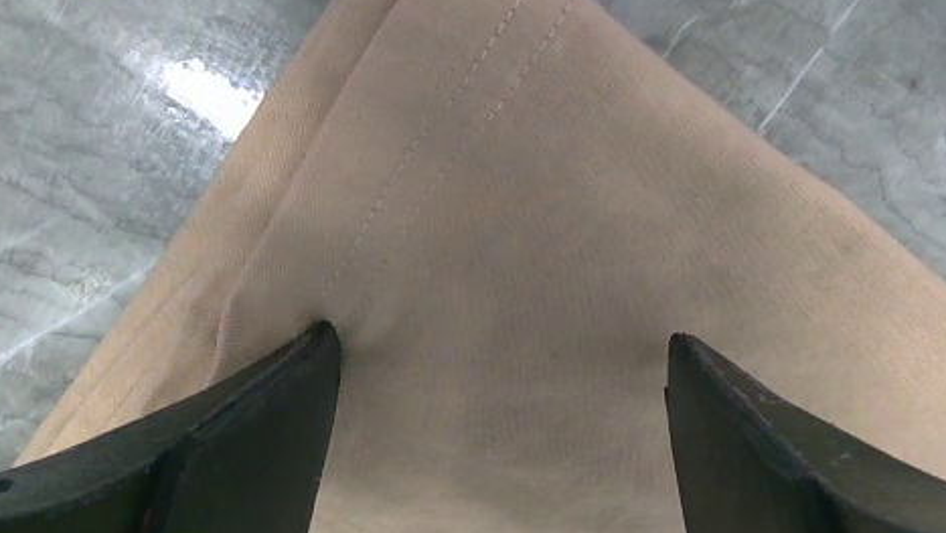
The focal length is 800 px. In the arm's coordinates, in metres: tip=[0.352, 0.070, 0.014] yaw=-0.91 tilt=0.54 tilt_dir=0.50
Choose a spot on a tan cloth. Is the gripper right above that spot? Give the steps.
Tan cloth: pixel (477, 179)
Where the gripper would land: (497, 334)
Gap right in the picture ≈ -0.002 m
Gap up in the picture ≈ 0.031 m
Picture right, in the arm's axes = (cos(yaw), sin(yaw)) = (cos(-0.91), sin(-0.91)) = (0.614, -0.790)
Picture up, in the arm's axes = (-sin(yaw), cos(yaw)) = (0.790, 0.614)
Move = gap right * picture right + gap up * picture up = -0.002 * (0.614, -0.790) + 0.031 * (0.790, 0.614) = (0.023, 0.021) m
Goal = tip + move = (0.352, 0.070) + (0.023, 0.021) = (0.375, 0.091) m
Distance to move = sqrt(0.023^2 + 0.021^2) = 0.031 m
Lined up (within 0.02 m)? 0.031 >= 0.02, so no
